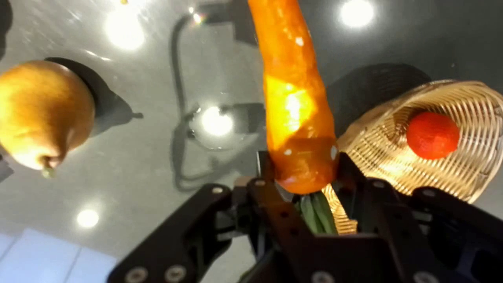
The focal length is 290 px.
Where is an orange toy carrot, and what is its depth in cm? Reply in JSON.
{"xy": [292, 90], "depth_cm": 14.3}
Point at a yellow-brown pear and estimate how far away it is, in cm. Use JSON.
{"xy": [43, 110], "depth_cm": 18.0}
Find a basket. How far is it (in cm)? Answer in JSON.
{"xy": [481, 169], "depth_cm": 28.6}
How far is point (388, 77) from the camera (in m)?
0.279
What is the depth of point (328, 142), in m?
0.150
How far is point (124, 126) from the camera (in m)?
0.265
